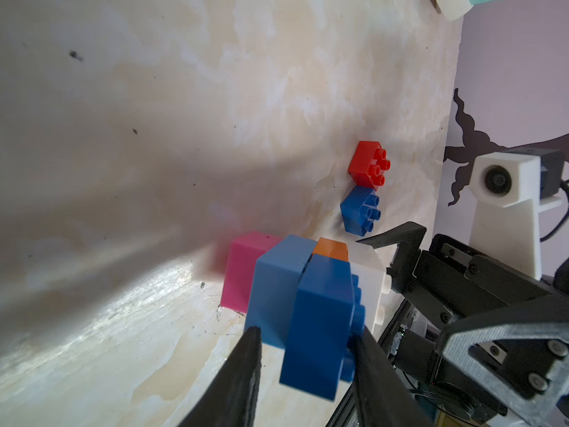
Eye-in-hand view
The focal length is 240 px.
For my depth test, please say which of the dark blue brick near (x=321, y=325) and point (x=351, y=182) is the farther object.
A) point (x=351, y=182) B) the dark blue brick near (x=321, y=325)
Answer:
A
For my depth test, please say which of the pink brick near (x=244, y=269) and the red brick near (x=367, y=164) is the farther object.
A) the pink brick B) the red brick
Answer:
B
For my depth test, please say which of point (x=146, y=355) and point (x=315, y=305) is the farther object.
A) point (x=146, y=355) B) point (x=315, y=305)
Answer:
A
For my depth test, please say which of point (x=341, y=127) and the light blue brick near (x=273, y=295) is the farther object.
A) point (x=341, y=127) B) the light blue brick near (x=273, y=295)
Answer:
A
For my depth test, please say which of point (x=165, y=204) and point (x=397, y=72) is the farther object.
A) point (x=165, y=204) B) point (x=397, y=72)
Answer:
B
